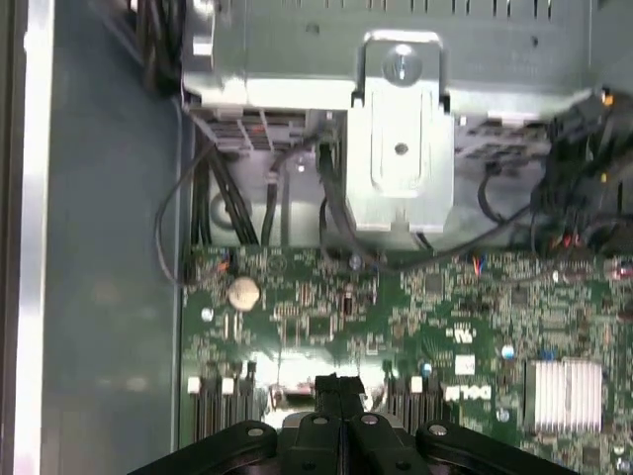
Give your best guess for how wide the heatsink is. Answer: I'd estimate 52 mm.
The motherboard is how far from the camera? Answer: The camera is 252 mm from the motherboard.
